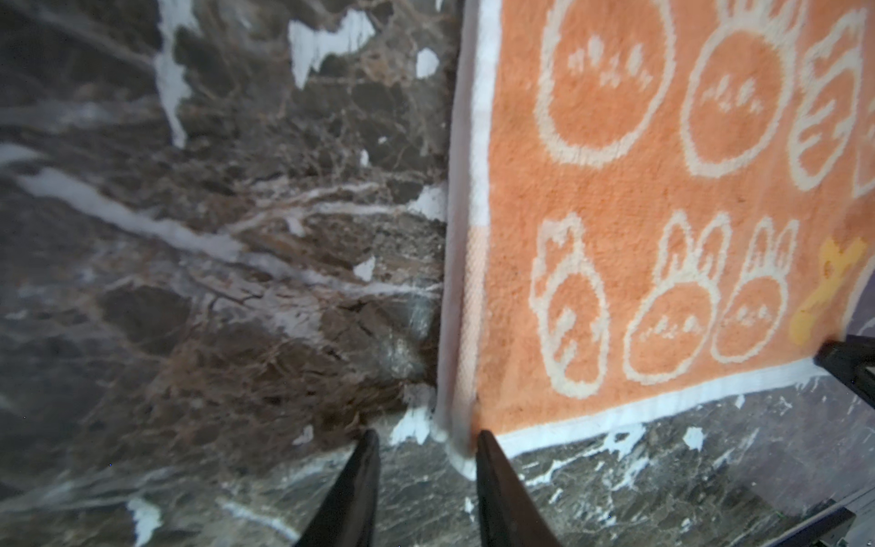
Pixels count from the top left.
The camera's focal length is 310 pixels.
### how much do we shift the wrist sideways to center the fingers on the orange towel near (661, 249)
0.088 metres right.

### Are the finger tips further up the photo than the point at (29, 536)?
Yes.

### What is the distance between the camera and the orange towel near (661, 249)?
0.112 metres.

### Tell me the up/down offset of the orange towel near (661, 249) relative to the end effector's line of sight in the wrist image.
0.045 metres up.

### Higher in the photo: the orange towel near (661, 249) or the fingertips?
The orange towel near (661, 249).

